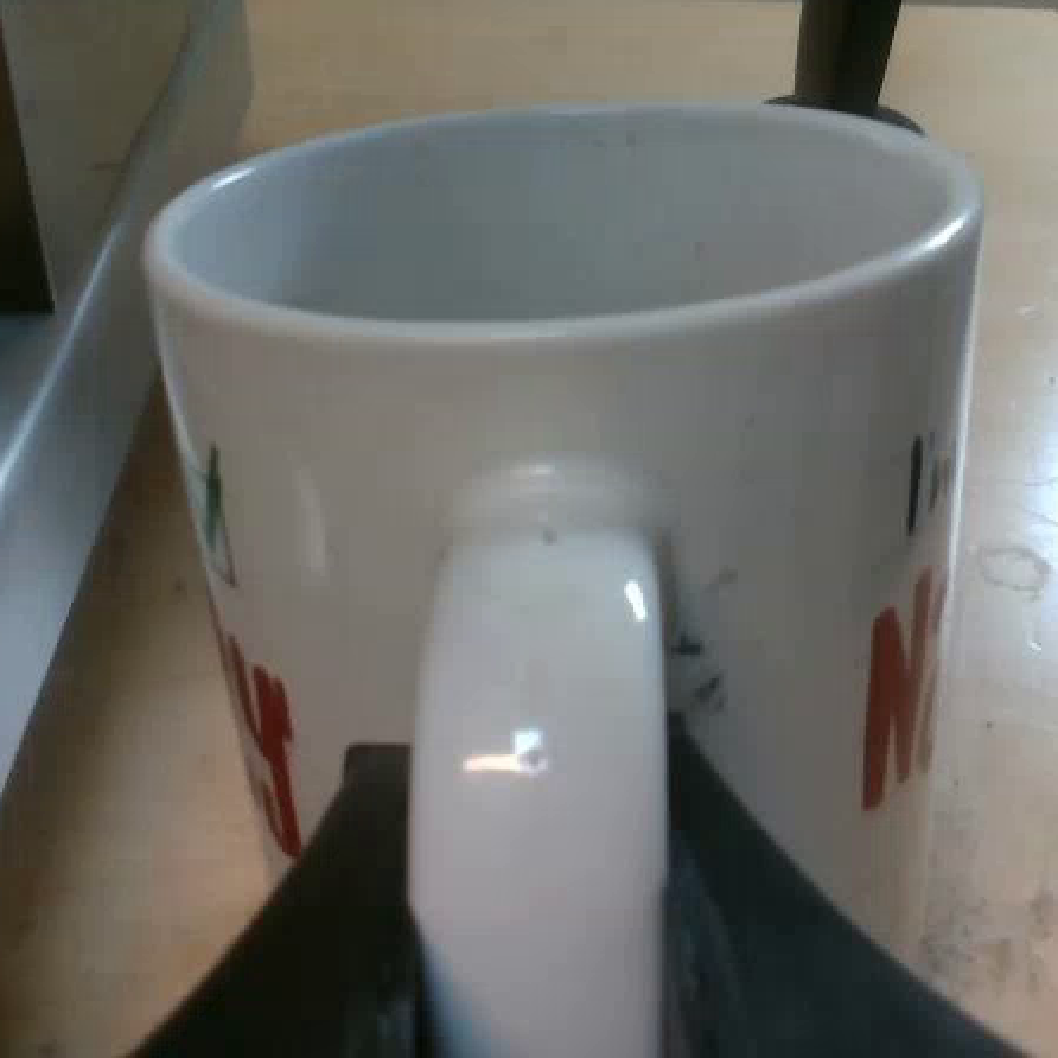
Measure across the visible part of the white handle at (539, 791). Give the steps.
Real span ≈ 1.6 cm
Edges: (409, 791), (667, 791)
Span in the image = 667 − 409 = 258 px
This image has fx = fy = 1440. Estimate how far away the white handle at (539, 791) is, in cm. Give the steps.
Distance from the camera = focal length × real span ÷ span in the image = 1440 × 1.6 ÷ 258 = 8.9 cm
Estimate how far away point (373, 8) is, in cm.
46.1
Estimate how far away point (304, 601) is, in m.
0.132
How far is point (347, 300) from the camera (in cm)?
17.1
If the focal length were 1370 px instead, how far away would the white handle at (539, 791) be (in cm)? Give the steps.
Distance from the camera = focal length × real span ÷ span in the image = 1370 × 1.6 ÷ 258 = 8.5 cm
